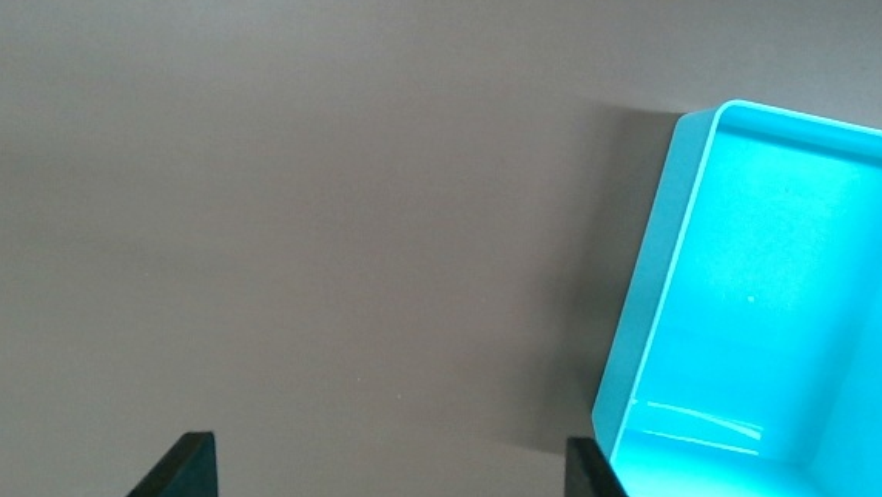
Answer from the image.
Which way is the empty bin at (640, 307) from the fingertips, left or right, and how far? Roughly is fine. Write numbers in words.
right by one hundred eighty-six millimetres
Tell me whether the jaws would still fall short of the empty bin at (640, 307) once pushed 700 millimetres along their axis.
nope
